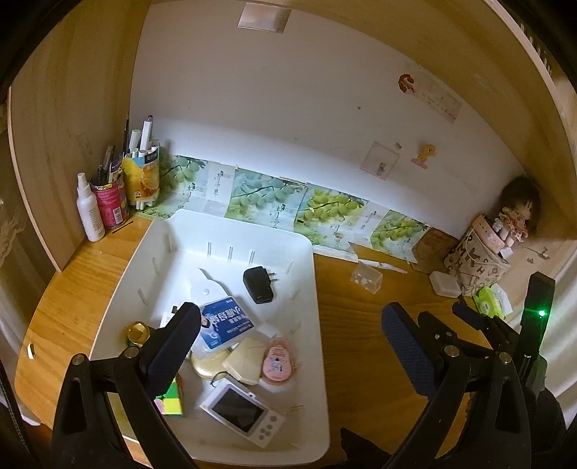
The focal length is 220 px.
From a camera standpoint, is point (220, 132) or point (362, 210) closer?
point (220, 132)

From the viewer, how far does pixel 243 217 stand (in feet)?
1.562

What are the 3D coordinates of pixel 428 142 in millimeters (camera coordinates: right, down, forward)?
(301, -214, 376)

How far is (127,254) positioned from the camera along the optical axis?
31.5cm

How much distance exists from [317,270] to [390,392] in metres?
0.268

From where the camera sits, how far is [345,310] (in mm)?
374

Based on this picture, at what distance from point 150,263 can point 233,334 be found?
0.163 m

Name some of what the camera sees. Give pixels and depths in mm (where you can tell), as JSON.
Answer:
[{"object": "colour cube", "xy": [171, 398], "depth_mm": 155}, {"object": "black charger", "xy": [258, 285], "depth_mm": 333}, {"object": "blue box", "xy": [224, 323], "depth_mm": 246}, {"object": "spray bottle", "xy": [88, 213]}, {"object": "white bin", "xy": [249, 228], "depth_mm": 336}]

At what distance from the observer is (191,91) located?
0.318 meters

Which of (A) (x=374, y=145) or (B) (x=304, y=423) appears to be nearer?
(B) (x=304, y=423)

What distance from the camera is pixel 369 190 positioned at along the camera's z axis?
0.466 m

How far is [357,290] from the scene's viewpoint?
0.419m

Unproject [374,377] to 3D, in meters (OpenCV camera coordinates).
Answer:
(0.136, 0.219, 0.287)

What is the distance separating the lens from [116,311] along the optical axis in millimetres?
183

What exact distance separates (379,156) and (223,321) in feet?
1.366

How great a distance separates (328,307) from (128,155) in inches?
17.86

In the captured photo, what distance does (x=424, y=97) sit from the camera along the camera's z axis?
12.24 inches

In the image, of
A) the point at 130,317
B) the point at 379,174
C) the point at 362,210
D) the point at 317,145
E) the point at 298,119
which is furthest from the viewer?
the point at 362,210
